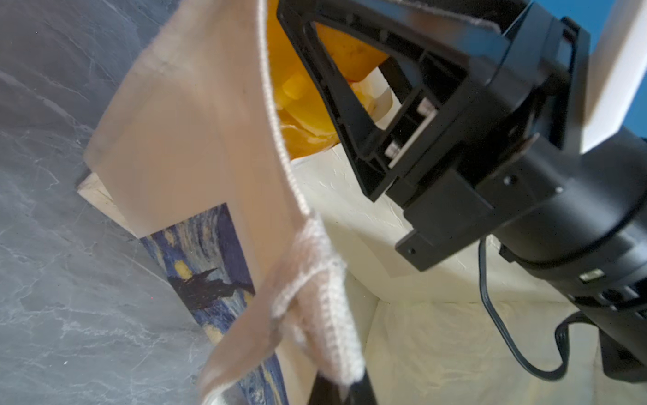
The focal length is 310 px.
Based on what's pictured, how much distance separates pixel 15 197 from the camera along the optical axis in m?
0.254

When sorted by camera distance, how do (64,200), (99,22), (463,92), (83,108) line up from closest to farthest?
(463,92), (64,200), (83,108), (99,22)

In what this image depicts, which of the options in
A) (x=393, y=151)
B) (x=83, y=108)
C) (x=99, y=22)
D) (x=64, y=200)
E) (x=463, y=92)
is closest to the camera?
(x=463, y=92)

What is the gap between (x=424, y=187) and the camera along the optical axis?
0.100m

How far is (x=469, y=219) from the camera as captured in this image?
0.093 meters

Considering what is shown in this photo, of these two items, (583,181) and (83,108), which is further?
(83,108)

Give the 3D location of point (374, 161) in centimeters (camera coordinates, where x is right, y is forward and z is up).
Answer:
(2.0, 11.7, 1.5)

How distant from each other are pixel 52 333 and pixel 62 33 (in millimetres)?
245

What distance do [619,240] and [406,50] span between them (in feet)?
0.289

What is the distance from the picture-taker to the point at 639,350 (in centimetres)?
11.5

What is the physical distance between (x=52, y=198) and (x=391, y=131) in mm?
290

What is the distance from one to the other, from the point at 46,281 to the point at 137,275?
5.9 centimetres

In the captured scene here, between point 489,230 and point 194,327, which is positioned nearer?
point 489,230

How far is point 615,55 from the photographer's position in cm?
7.0

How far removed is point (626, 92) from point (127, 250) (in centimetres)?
33.5

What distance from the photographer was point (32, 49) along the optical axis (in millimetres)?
281

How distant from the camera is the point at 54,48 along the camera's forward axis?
29.1 centimetres

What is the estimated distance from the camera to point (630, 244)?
0.302ft

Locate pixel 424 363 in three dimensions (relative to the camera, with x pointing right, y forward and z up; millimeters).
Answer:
(110, 338, -164)

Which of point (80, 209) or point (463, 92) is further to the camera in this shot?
point (80, 209)

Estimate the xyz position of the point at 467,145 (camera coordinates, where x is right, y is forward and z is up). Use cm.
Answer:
(4.4, 9.2, 1.7)

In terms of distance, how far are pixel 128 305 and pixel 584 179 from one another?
0.322 m

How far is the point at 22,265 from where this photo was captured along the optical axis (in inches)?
9.75
